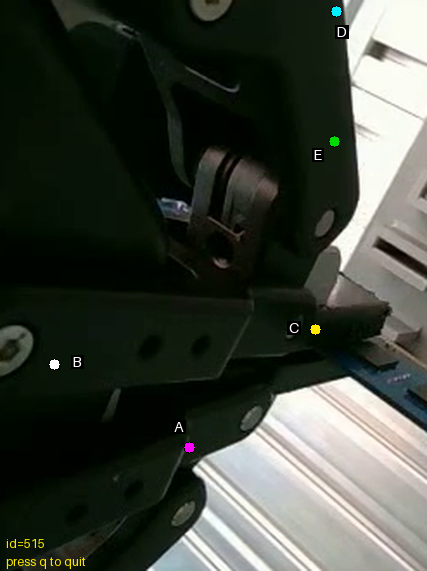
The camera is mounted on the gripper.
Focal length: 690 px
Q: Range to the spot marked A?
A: 119 millimeters
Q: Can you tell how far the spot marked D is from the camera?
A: 94 millimeters
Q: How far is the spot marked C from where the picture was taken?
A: 137 millimeters
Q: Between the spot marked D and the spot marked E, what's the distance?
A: 21 millimeters
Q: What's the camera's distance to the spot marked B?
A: 76 millimeters
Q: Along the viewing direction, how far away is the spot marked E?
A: 108 millimeters
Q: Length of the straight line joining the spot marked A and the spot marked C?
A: 36 millimeters
